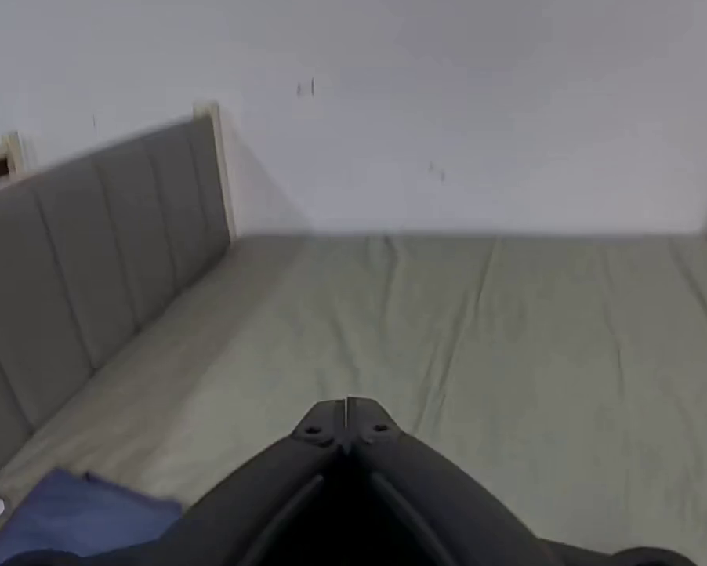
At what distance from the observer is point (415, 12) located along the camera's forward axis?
3.013 feet

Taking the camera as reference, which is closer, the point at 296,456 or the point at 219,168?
the point at 296,456

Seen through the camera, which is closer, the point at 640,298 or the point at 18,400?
the point at 18,400

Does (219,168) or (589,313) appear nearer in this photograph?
(589,313)

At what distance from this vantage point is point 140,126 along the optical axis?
3.855 ft

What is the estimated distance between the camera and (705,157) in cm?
93.7

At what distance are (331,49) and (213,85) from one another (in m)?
0.34

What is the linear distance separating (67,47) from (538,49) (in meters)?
1.39

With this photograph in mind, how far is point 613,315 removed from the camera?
2.456 feet

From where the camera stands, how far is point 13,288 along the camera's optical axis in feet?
1.69

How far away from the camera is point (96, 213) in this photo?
2.233ft

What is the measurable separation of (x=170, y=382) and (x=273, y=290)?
1.083ft

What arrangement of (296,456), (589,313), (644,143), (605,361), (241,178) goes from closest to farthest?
(296,456) < (605,361) < (589,313) < (644,143) < (241,178)

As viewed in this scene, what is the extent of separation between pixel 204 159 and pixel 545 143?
855 mm

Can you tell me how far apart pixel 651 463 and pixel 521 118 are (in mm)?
833

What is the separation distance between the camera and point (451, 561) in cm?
6.0

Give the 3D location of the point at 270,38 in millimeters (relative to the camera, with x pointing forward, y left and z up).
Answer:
(1001, 213, 617)

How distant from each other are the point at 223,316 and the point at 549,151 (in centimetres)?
86.1

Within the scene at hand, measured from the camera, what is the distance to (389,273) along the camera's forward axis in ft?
3.19

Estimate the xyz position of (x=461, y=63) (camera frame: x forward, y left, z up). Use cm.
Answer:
(96.0, -26.4, 51.9)

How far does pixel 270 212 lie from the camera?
4.035 ft

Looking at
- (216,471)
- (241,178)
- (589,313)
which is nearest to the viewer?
(216,471)

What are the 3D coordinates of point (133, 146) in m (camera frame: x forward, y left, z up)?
(0.770, 0.429, 0.256)
